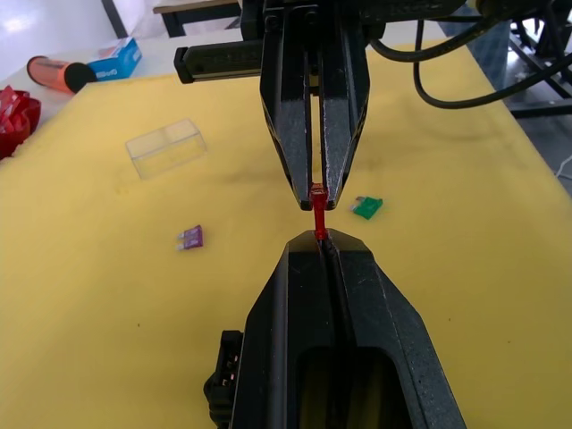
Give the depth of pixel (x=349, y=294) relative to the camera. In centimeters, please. ~6.5 cm.
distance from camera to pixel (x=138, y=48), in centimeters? ~64.1 cm.
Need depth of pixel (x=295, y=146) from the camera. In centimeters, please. ~9.8 cm.
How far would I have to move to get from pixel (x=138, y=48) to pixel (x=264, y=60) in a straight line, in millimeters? ~637 mm.
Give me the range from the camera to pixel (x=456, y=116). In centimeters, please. ~29.1 cm.
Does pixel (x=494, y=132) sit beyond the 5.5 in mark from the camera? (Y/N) Y.
